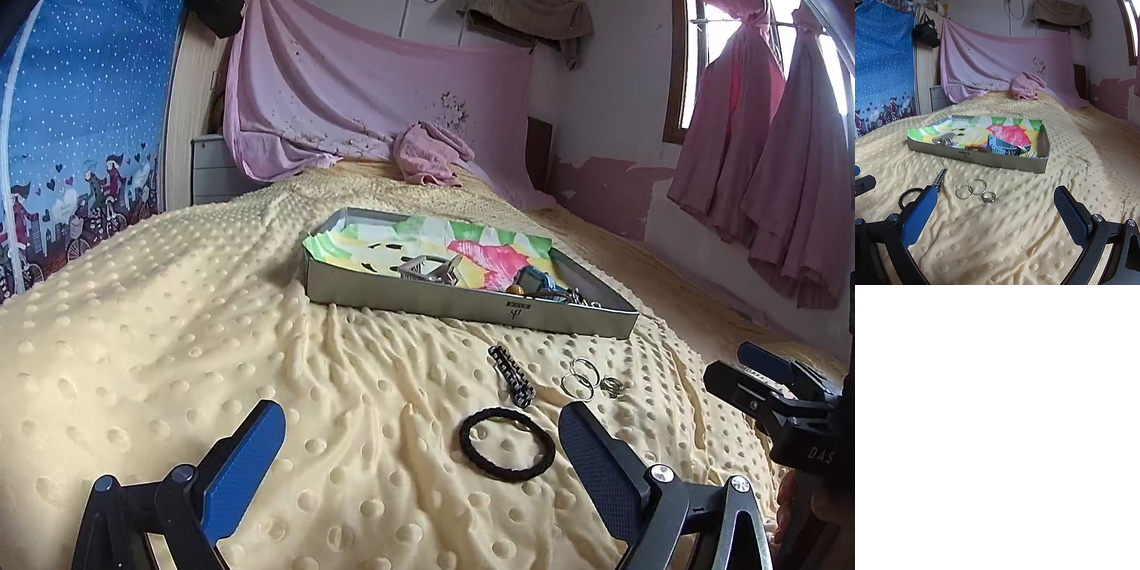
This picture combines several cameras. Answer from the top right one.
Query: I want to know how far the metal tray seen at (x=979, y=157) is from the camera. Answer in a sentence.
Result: From the viewpoint of this photo, the metal tray seen at (x=979, y=157) is 27.6 centimetres away.
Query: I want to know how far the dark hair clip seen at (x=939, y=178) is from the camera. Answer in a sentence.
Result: From the viewpoint of this photo, the dark hair clip seen at (x=939, y=178) is 23.8 centimetres away.
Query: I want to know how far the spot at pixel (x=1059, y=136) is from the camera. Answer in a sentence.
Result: From the viewpoint of this photo, the spot at pixel (x=1059, y=136) is 43.4 centimetres away.
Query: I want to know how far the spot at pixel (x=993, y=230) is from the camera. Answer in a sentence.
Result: From the viewpoint of this photo, the spot at pixel (x=993, y=230) is 14.8 centimetres away.
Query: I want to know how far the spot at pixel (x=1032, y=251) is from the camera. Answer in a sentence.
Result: From the viewpoint of this photo, the spot at pixel (x=1032, y=251) is 12.9 centimetres away.
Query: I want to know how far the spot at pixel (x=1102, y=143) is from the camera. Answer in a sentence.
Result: From the viewpoint of this photo, the spot at pixel (x=1102, y=143) is 52.7 centimetres away.
